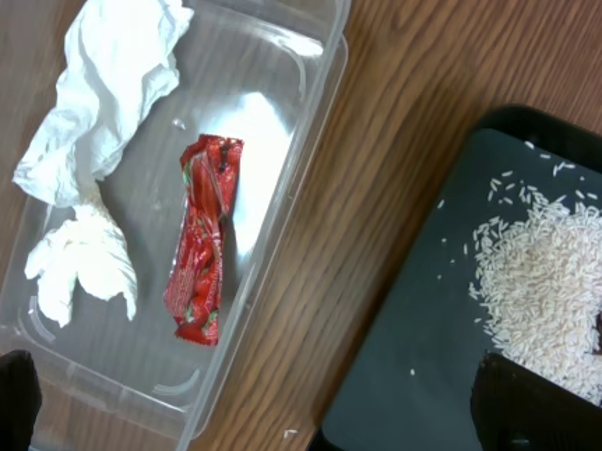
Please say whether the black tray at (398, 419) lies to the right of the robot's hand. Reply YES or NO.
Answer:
YES.
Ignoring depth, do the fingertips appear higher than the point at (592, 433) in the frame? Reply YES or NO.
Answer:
YES.
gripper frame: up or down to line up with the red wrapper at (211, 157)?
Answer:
down
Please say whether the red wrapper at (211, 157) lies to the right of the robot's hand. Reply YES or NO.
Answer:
NO.
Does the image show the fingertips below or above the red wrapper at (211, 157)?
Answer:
Below.
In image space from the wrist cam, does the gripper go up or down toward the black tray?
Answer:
down
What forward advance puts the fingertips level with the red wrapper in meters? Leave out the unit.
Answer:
0.222
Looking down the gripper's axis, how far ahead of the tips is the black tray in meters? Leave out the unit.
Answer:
0.159
